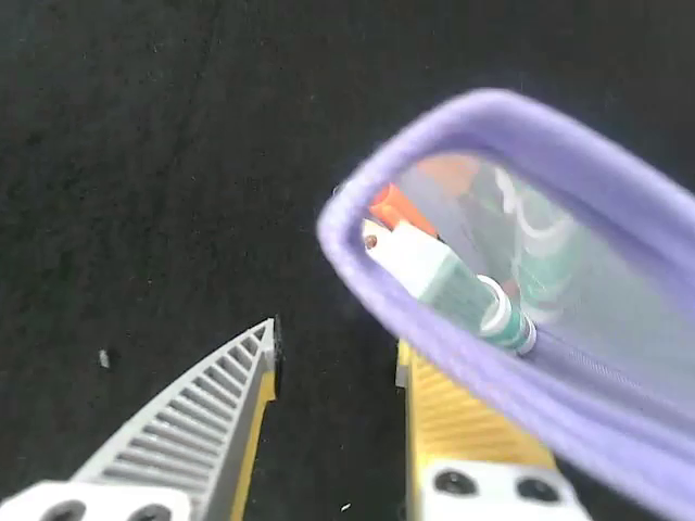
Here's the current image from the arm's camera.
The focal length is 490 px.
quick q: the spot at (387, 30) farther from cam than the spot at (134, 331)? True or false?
true
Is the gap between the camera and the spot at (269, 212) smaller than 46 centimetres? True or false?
true
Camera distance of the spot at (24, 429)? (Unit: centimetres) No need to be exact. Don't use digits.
twenty centimetres
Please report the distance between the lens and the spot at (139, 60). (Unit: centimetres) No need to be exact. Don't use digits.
twenty-four centimetres
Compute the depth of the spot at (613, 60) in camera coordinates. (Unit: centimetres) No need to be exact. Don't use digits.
twenty-seven centimetres
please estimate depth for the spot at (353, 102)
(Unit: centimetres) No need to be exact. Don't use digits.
twenty-five centimetres
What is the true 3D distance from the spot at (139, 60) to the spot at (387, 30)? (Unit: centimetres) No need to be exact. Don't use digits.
thirteen centimetres
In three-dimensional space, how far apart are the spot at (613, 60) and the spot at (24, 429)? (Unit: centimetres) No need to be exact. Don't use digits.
thirty-four centimetres
